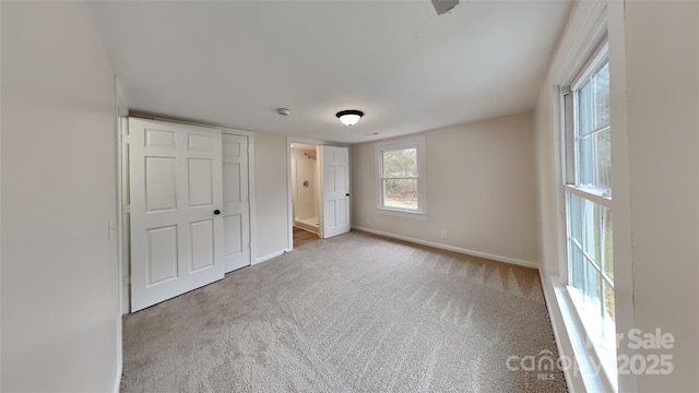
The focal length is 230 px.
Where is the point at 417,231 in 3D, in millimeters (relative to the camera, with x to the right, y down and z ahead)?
(1241, 645, 4141)

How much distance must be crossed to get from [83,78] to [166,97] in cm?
131

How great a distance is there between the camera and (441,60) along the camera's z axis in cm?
153

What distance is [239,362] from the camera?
1544mm

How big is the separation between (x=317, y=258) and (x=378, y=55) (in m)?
2.87

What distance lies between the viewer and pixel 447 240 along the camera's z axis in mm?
3748

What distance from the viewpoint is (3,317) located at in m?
0.47

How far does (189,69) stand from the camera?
62.2 inches

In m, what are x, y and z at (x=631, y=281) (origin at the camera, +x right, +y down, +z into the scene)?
(0.87, 0.26, 0.70)

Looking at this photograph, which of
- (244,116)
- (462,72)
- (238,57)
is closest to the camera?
(238,57)

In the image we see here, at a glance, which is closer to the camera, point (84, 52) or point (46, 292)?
point (46, 292)

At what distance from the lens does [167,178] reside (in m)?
2.47

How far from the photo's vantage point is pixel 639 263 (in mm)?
657

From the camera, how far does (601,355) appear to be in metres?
1.06

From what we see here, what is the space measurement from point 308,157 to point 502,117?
433cm

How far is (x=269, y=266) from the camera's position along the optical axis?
328cm

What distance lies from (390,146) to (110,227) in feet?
12.9

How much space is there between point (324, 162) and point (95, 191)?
3.54 metres

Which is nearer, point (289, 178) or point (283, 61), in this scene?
point (283, 61)

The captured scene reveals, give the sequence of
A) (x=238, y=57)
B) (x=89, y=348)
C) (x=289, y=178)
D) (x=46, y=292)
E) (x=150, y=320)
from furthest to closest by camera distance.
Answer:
(x=289, y=178) > (x=150, y=320) > (x=238, y=57) > (x=89, y=348) > (x=46, y=292)

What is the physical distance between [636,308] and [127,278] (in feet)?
11.4

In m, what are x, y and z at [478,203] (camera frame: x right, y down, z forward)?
(1.91, 0.10, 3.37)

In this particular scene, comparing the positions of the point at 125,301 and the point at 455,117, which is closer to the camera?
the point at 125,301
